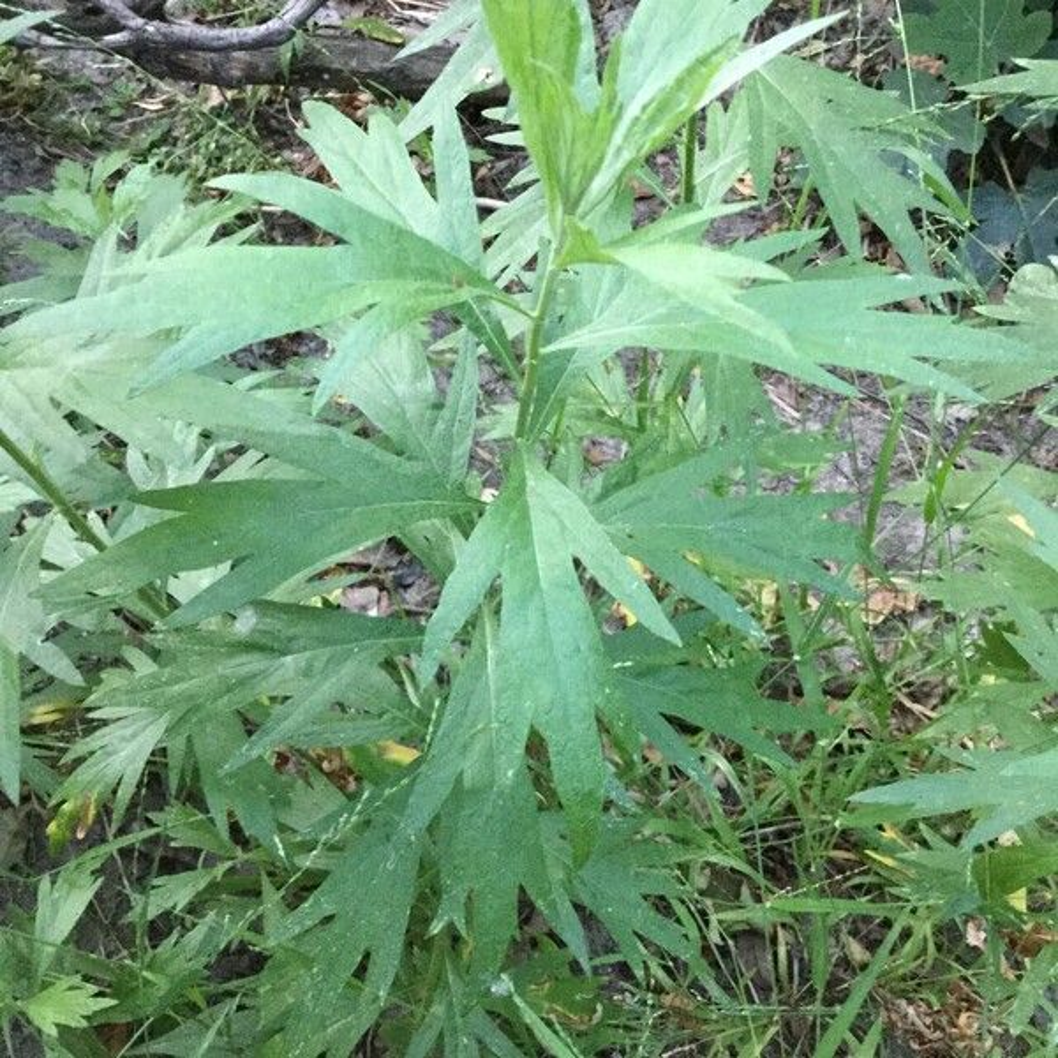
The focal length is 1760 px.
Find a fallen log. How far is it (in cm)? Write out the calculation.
Location: (302, 66)
Opposite edges: (119, 52), (496, 97)
Span in pixels = √((496 - 119)² + (97 - 52)²) = 380 px
True span ≈ 45.0 cm
Depth = focal length × true span / span in pixels = 1760 × 45.0 / 380 = 208.4 cm
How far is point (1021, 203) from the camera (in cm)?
212.3
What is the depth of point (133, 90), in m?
2.183
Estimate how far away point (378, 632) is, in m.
1.273
